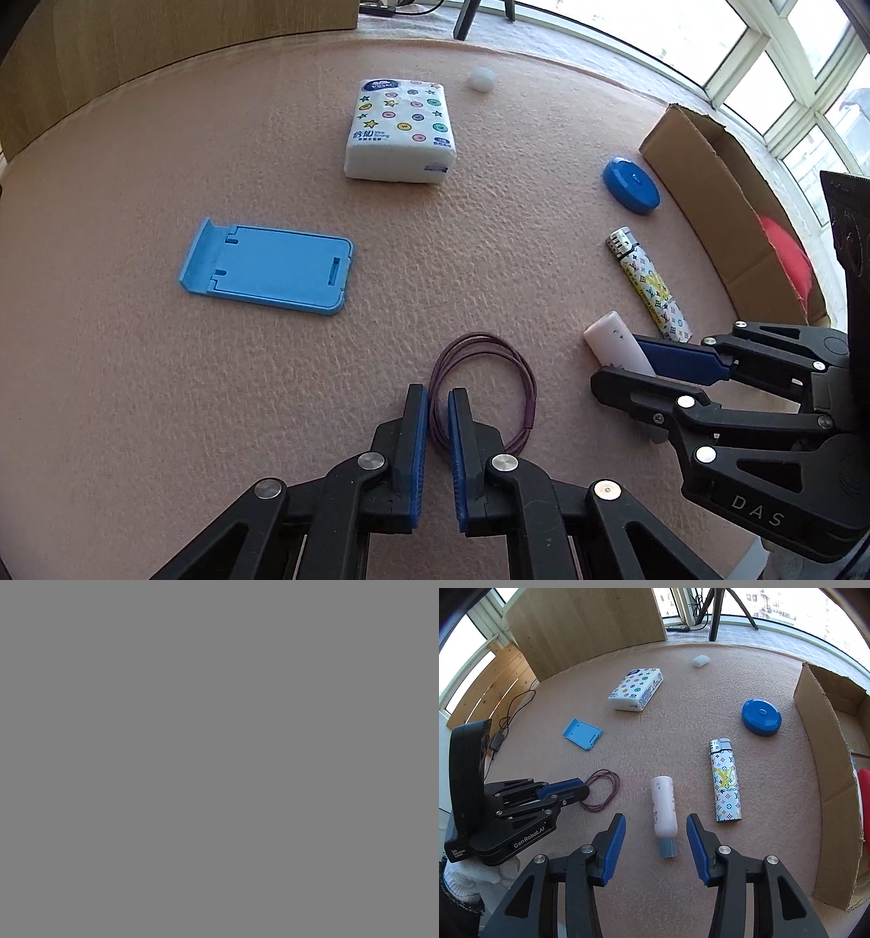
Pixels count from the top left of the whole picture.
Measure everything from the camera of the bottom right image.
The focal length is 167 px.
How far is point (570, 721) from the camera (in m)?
0.267
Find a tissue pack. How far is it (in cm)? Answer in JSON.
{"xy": [636, 689], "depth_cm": 19.9}
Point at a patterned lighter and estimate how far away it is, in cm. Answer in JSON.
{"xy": [726, 785], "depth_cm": 13.8}
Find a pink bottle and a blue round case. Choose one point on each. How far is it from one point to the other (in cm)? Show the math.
Pink bottle: at (664, 806), depth: about 14.0 cm
Blue round case: at (760, 717), depth: about 14.9 cm
Gap across the image: about 14.1 cm
Depth gap = 14.9 - 14.0 = 0.9 cm
Straight-line distance = sqrt(gap across the image^2 + depth gap^2) = sqrt(14.1^2 + 0.9^2) = 14.1 cm
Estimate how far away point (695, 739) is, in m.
0.176
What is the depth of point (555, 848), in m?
0.175
